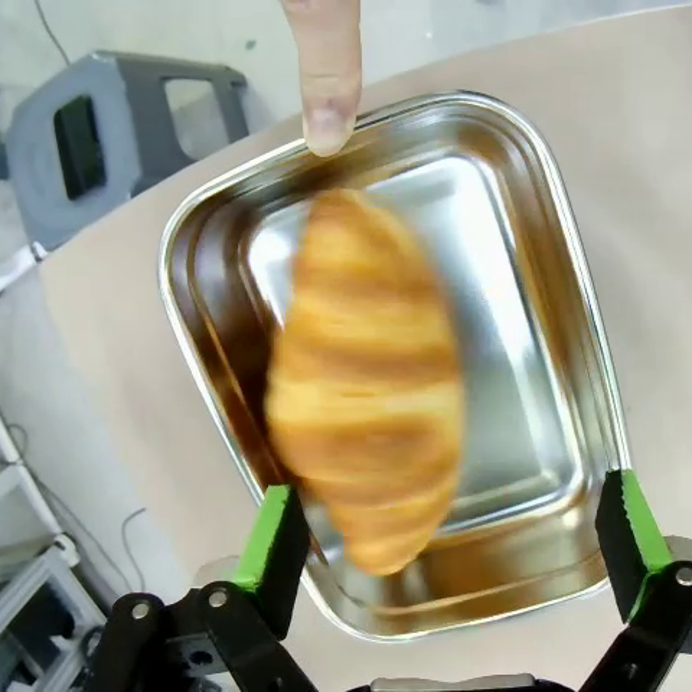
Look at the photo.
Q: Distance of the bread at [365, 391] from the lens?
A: approximately 0.156 m
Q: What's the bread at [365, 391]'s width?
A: approximately 0.063 m
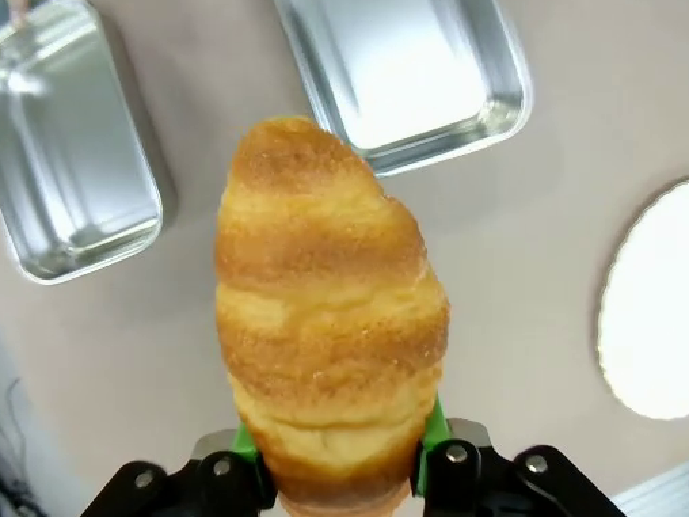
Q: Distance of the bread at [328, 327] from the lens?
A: approximately 0.103 m
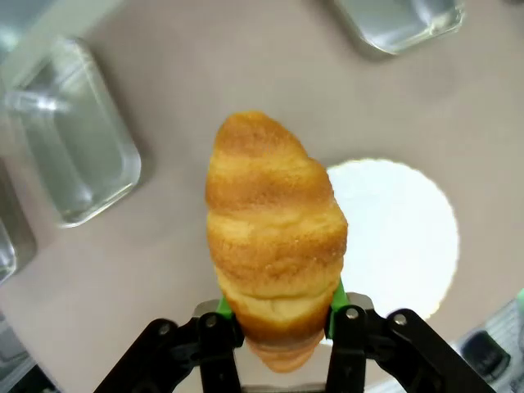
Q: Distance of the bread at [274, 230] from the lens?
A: approximately 0.102 m
